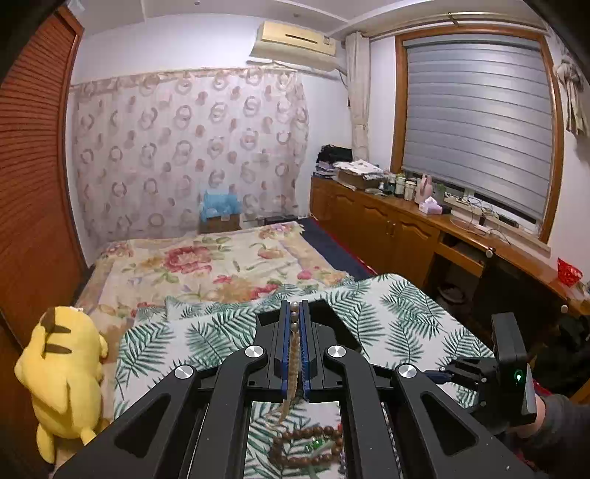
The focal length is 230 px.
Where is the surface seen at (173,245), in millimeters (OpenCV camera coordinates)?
(-737, -34, 1238)

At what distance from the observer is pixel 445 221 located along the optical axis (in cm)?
123.4

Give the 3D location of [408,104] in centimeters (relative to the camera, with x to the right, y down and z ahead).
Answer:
(103.4, -133.5, 155.6)

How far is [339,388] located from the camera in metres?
0.065

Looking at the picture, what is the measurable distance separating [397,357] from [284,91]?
89.86 inches

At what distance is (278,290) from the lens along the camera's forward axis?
0.904 metres

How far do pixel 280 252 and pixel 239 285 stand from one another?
377 millimetres

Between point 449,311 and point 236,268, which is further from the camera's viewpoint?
point 449,311

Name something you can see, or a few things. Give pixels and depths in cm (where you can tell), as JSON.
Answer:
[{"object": "beige bead necklace", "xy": [294, 350]}, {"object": "yellow plush toy", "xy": [63, 372]}, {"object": "bed", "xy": [207, 265], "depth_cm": 109.4}]

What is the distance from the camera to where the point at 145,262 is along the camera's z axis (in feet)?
3.392

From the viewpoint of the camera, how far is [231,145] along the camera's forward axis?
73.34 inches

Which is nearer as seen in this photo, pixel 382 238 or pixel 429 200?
pixel 429 200

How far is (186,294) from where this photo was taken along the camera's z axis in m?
0.870

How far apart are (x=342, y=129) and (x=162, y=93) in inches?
74.21

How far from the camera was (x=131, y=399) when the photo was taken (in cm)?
22.0

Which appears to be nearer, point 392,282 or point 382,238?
point 392,282

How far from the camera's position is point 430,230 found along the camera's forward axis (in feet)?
4.100

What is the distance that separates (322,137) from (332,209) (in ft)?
2.683
